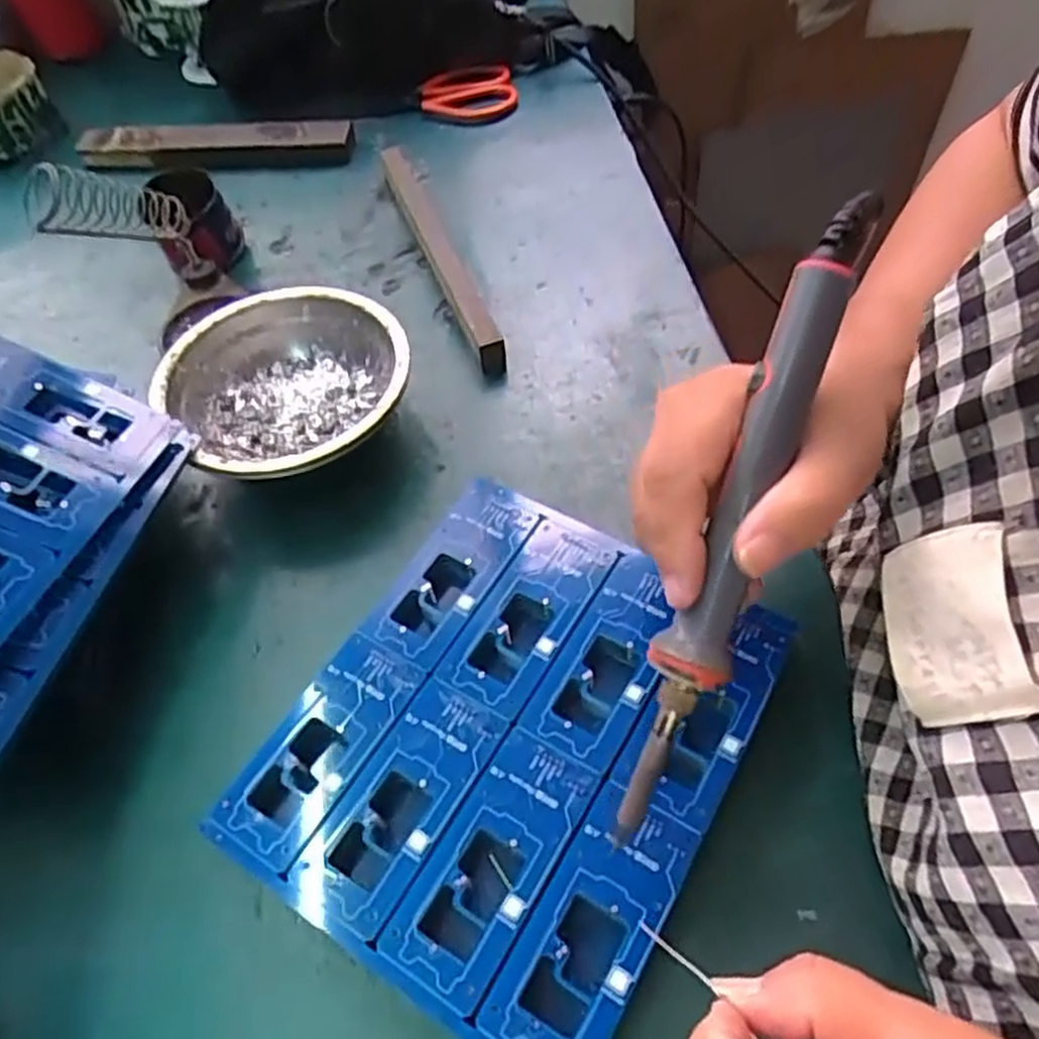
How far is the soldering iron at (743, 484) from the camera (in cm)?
24.3
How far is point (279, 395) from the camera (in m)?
0.382
